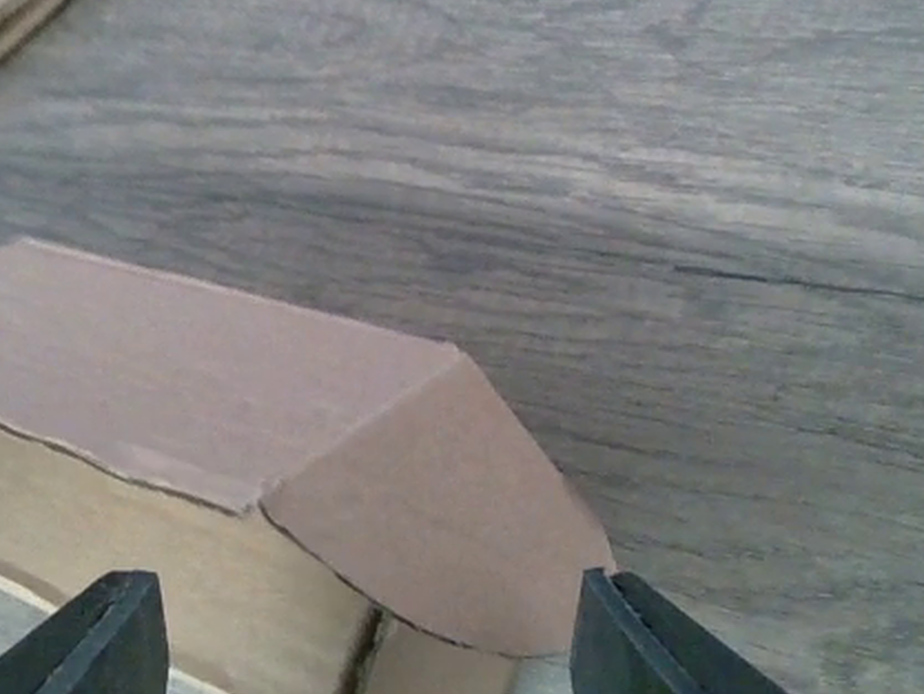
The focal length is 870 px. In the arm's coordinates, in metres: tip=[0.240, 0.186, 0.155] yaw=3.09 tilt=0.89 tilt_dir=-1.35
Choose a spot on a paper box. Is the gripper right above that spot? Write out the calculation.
Paper box: at (351, 522)
Going straight down, the gripper lands at: (542, 658)
Offset right in the image ≈ -0.006 m
Offset up in the image ≈ 0.014 m
Image right, in the arm's axes = (cos(yaw), sin(yaw)) = (cos(3.09), sin(3.09)) = (-0.999, 0.052)
Image up, in the arm's axes = (-sin(yaw), cos(yaw)) = (-0.052, -0.999)
Move = offset right * image right + offset up * image up = -0.006 * (-0.999, 0.052) + 0.014 * (-0.052, -0.999) = (0.005, -0.014) m
Goal = tip + move = (0.240, 0.186) + (0.005, -0.014) = (0.245, 0.172) m
Length of the move = sqrt(0.005^2 + (-0.014)^2) = 0.015 m
Lined up (within 0.02 m)? 0.015 < 0.02, so yes
